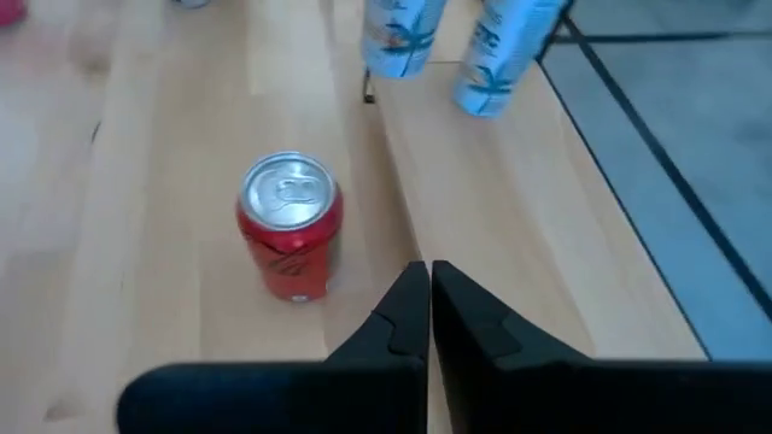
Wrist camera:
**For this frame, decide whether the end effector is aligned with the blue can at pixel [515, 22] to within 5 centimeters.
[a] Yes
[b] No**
b

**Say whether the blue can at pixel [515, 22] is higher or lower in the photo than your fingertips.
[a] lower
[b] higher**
b

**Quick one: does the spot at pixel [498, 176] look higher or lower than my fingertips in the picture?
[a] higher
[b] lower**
a

